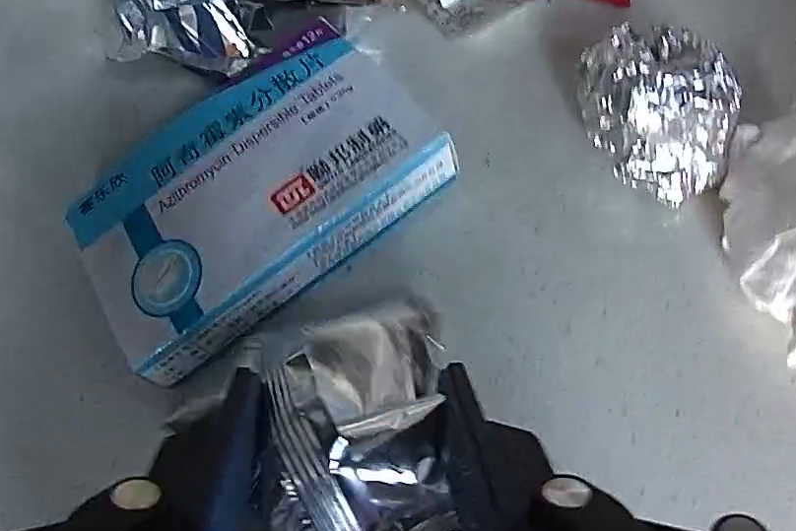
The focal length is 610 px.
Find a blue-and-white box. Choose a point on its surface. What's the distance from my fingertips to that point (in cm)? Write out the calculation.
Where the fingertips would meet: pixel (351, 391), depth ≈ 12.9 cm
Blue-and-white box: pixel (249, 196), depth ≈ 16.1 cm
Forward = object depth − fingertip depth = 16.1 − 12.9 = 3.2 cm
Right of the fingertips ≈ -2.7 cm
Down from the fingertips ≈ -4.4 cm
Distance = √(forward² + right² + down²) = √(3.2² + (-2.7)² + (-4.4)²) = 6.1 cm
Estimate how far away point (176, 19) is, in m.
0.195
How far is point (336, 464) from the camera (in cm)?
10.8
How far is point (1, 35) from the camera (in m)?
0.284
